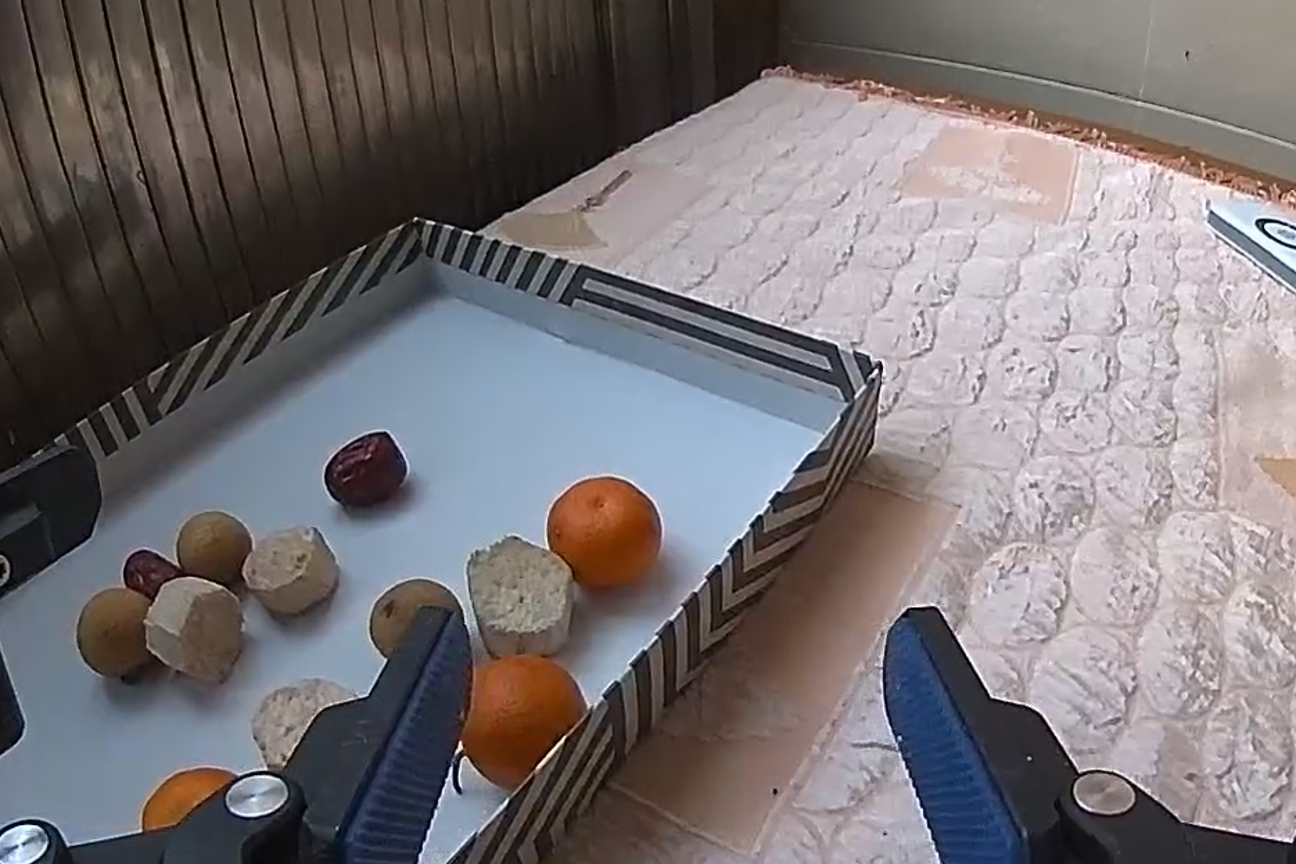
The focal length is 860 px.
Operator: Tell me the width of the orange at (606,529) in the real world. Use millimetres. Just the number.
Robot: 28
Operator: Estimate how far the orange at (606,529) lies from the quilted mattress at (1292,560) in the physical scene. Use millimetres. Just the number.
Robot: 231
